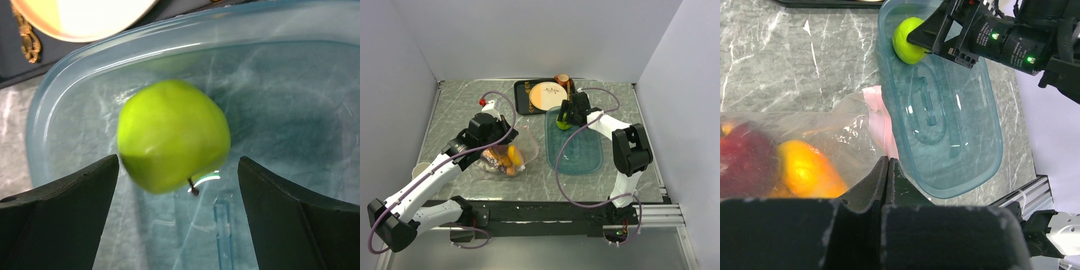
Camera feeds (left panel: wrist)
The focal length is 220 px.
Measured from the fingertips, the green apple at x=173, y=134 is 28 mm away.
